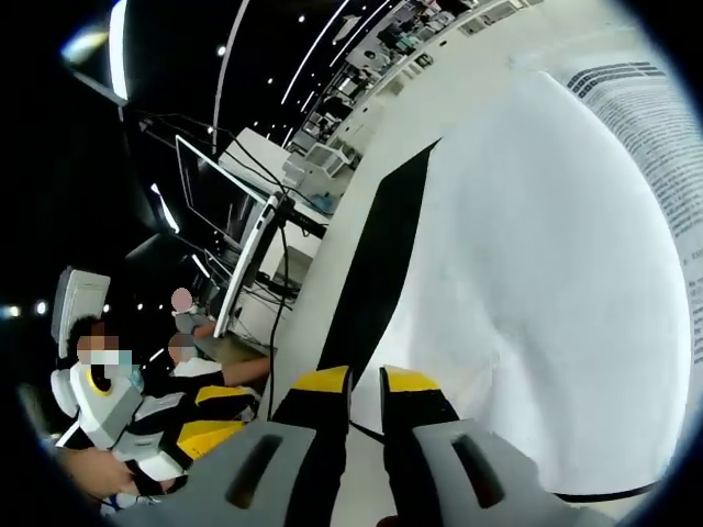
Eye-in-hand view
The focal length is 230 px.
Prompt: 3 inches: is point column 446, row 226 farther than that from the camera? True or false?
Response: True

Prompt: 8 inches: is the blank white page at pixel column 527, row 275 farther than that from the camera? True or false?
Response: False

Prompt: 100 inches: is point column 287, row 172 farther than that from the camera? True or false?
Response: True

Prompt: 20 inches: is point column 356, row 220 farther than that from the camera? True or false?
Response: False

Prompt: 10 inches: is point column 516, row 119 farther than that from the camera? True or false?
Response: False

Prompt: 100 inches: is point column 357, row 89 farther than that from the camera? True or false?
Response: True

